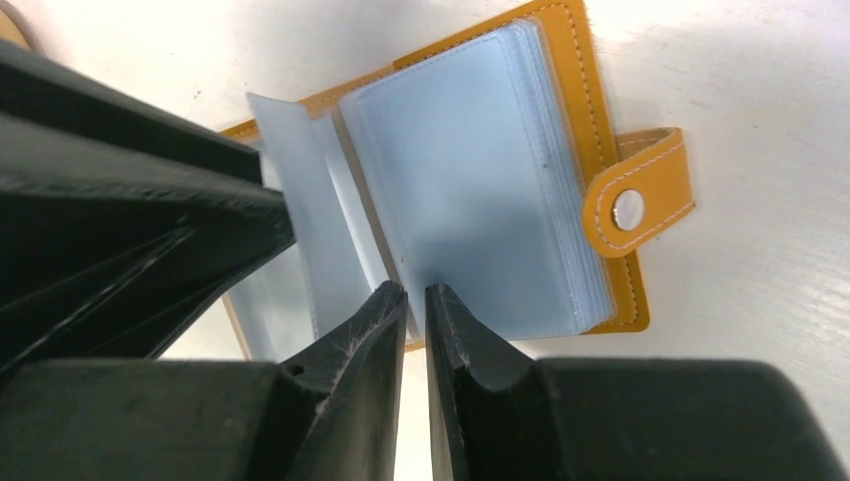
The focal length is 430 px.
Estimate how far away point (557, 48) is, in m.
0.12
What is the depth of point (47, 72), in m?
0.09
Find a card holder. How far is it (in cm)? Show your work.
Pixel: (494, 162)
Opposite edges: (449, 37), (573, 333)
Size in the image = √((573 − 449)² + (333 − 37)²) = 321 px
Real size ≈ 10.3 cm
Depth = focal length × real size / size in the image = 430 × 10.3 / 321 = 13.8 cm
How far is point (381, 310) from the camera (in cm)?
11.2
